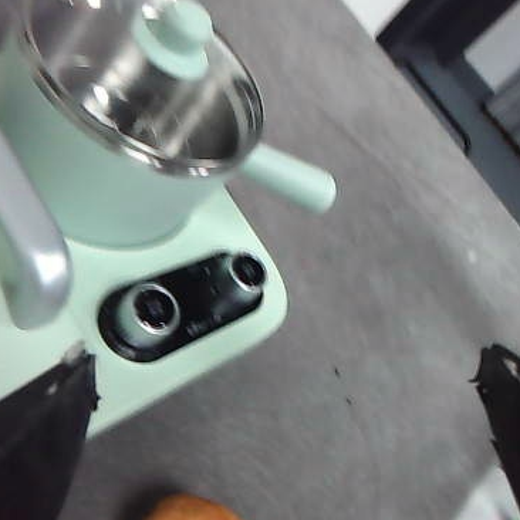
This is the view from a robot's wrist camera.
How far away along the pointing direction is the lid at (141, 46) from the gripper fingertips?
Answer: approximately 0.269 metres
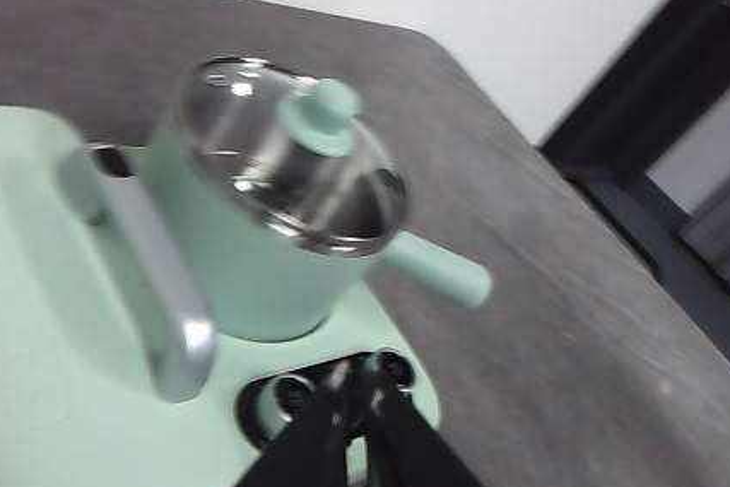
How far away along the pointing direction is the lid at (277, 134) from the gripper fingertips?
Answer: approximately 0.328 metres
